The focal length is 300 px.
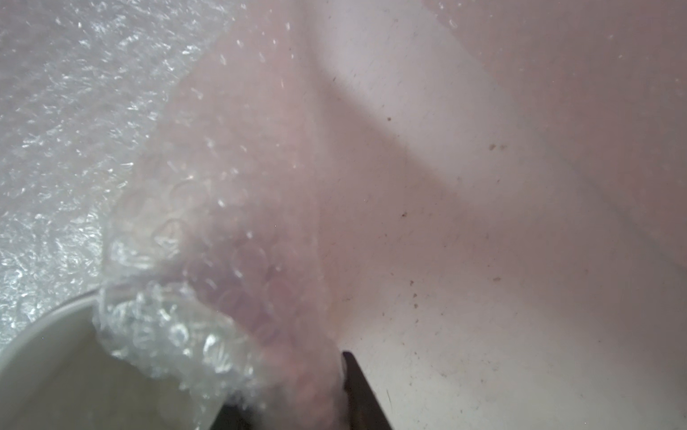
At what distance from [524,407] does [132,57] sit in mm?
263

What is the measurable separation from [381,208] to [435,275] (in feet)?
0.141

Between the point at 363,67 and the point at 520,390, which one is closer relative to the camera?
the point at 363,67

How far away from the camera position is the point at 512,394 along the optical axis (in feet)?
0.569

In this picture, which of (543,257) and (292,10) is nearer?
(292,10)

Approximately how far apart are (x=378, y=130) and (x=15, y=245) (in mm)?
196

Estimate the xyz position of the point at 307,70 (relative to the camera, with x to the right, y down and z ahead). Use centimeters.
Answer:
(-1.9, -6.7, 14.5)

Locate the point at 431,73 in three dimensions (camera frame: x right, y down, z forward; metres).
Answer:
(0.043, -0.067, 0.155)

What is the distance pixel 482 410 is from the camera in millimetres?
172

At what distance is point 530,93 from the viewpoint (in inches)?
6.40

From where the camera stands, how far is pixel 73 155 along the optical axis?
136 millimetres

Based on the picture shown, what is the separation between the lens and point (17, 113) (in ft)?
0.431

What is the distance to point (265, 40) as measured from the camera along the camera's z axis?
0.465 feet

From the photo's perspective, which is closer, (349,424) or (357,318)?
(349,424)

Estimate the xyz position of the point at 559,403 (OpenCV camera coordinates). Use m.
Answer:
(0.110, 0.090, 0.177)

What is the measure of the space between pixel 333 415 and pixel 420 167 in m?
0.114

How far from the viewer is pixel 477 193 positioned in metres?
0.163

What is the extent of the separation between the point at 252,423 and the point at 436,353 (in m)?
0.120

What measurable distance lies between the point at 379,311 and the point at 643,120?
0.160m

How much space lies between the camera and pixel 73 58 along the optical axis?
13.3 centimetres

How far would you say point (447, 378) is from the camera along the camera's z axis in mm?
169
